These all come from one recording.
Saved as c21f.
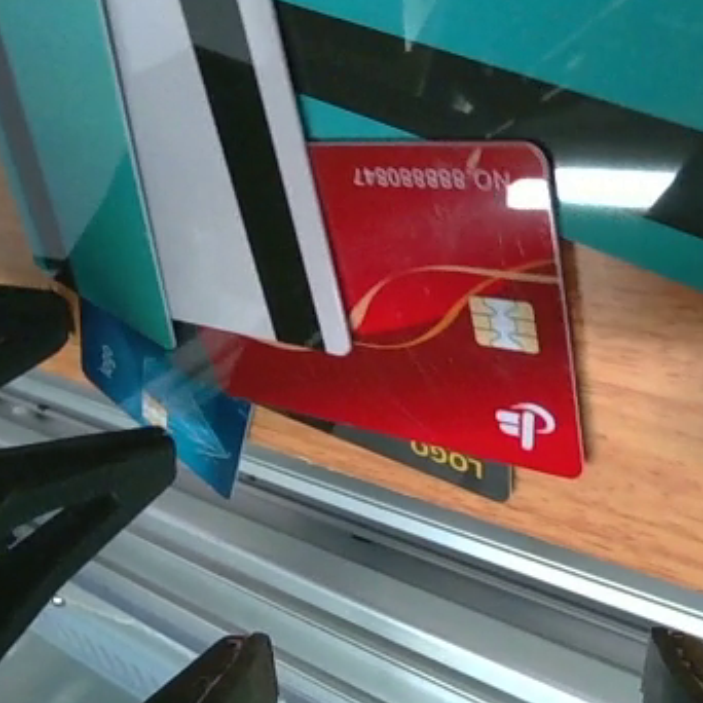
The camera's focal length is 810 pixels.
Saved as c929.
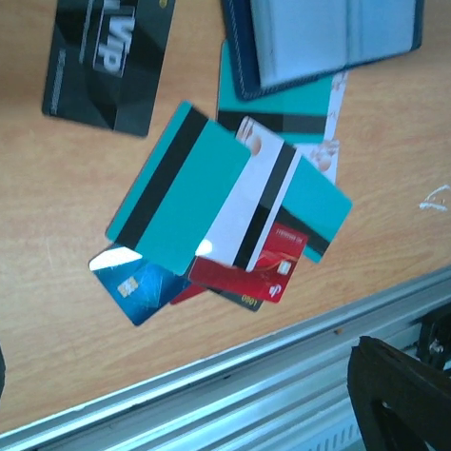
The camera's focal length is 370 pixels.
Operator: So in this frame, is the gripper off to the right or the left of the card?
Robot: Right
